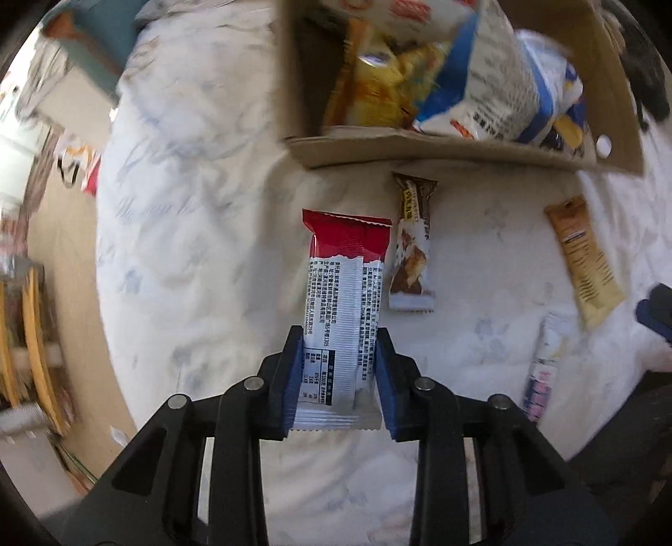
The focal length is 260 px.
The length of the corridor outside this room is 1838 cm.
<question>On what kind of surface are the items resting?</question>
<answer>A pale, patterned cloth.</answer>
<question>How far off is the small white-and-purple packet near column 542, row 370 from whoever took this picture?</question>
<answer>5.5 inches.</answer>
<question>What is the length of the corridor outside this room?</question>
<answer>The corridor outside this room is 1838 cm long.</answer>
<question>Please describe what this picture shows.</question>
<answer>A black gripper is positioned around a wrapped item on a pale cloth, with other small packets and an open box of packaged goods nearby.</answer>
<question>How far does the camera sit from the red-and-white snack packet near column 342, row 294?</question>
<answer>4.3 inches.</answer>
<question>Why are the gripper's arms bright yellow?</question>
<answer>The gripper's arms are not bright yellow; they are black.</answer>
